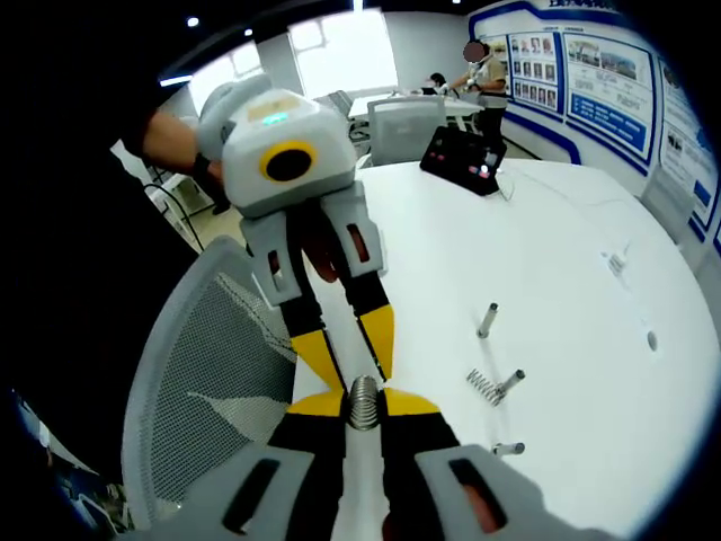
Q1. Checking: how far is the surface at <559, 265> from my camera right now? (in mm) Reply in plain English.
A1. The surface at <559, 265> sits 307 millimeters from the camera.

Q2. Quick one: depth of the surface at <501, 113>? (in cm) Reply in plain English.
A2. In camera coordinates, the surface at <501, 113> has a depth of 156.3 centimeters.

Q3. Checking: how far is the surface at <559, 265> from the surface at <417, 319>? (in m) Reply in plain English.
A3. The segment joining the surface at <559, 265> and the surface at <417, 319> has a length of 0.278 meters.

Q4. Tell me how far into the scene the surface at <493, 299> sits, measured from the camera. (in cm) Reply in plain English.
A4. The surface at <493, 299> sits 29.7 centimeters from the camera.

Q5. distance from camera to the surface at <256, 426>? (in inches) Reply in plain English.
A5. Seen from the camera, the surface at <256, 426> lies at a depth of 9.8 inches.

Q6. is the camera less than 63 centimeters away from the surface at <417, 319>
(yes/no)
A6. Yes.

